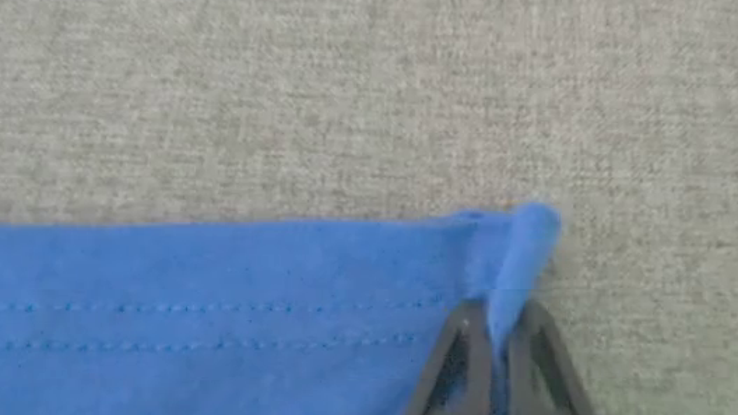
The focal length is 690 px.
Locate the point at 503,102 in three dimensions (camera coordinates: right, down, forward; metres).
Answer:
(0.024, -0.019, 0.122)

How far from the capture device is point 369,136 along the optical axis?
0.122 m

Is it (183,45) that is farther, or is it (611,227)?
(183,45)

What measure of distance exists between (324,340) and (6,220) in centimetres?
5.5

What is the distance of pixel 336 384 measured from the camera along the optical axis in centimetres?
10.5

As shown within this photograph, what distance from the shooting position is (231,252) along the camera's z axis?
4.58 inches

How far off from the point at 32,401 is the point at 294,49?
70 millimetres

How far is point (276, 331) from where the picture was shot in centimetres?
11.1

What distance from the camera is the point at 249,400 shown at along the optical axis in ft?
0.349

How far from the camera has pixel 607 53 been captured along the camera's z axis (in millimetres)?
125

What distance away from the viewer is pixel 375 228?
0.115 meters

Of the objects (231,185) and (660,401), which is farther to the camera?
(231,185)

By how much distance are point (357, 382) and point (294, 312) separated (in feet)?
0.051

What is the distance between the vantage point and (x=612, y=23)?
127 millimetres

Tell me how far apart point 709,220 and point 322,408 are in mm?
71

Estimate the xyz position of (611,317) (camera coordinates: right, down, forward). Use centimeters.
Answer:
(3.8, 1.8, 10.5)

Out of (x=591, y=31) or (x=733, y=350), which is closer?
(x=733, y=350)

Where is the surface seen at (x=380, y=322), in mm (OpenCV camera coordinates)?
(2, 18, 110)

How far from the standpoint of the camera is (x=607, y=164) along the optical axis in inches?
4.55

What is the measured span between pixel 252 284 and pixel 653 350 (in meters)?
0.065
